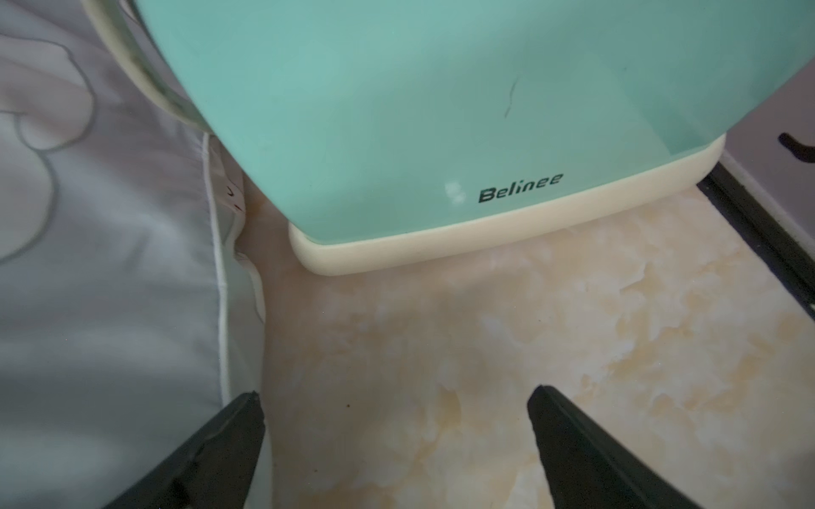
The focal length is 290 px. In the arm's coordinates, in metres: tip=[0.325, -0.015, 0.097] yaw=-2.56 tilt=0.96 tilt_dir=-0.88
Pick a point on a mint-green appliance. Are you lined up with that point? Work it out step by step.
Mint-green appliance: pixel (440, 110)
Going straight down, the gripper lands at: (422, 411)
Offset right in the picture ≈ 0.019 m
Offset up in the picture ≈ 0.086 m
Picture right, in the arm's axes = (cos(yaw), sin(yaw)) = (cos(-2.56), sin(-2.56)) = (-0.836, -0.549)
Picture up, in the arm's axes = (-sin(yaw), cos(yaw)) = (0.549, -0.836)
Move = offset right × picture right + offset up × picture up = 0.019 × (-0.836, -0.549) + 0.086 × (0.549, -0.836) = (0.031, -0.082) m
Goal = tip + move = (0.325, -0.015) + (0.031, -0.082) = (0.356, -0.097) m
Length of the move = √(0.031² + (-0.082)²) = 0.088 m
Lined up (within 0.02 m)? 0.088 ≥ 0.02, so no
